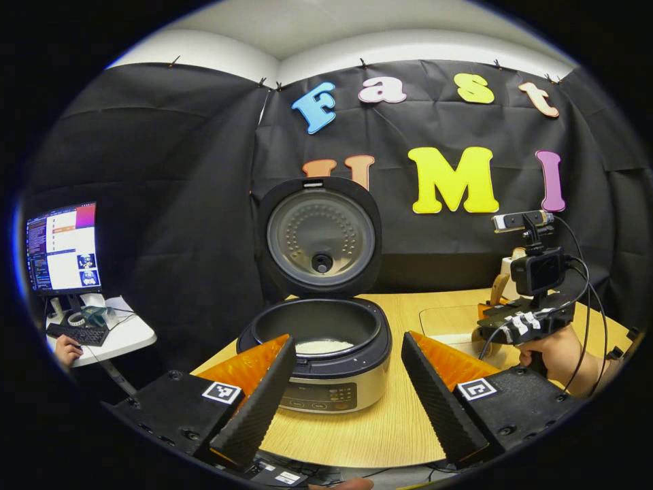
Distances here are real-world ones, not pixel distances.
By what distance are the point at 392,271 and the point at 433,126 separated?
661mm

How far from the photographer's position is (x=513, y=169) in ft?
1.684

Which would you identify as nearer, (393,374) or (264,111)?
(393,374)

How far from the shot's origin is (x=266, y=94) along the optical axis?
0.920 m

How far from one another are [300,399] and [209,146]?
1.036 meters

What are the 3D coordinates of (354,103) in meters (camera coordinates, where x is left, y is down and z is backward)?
(-0.100, -0.712, -0.761)

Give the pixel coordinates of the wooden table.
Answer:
(386, 422)

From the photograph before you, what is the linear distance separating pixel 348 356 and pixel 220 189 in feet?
2.951

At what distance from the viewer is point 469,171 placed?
60.1 centimetres

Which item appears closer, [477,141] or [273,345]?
[273,345]

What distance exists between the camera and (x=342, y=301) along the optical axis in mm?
363

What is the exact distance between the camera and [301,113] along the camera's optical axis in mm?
873

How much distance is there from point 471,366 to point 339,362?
6.33 inches

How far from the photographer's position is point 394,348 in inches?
15.57

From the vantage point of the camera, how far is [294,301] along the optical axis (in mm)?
368

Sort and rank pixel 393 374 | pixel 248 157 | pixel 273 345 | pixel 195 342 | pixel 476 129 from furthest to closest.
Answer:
pixel 248 157, pixel 195 342, pixel 476 129, pixel 393 374, pixel 273 345

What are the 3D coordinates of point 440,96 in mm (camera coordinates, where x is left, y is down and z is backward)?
(-442, -708, -592)

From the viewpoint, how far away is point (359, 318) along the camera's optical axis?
0.338 m
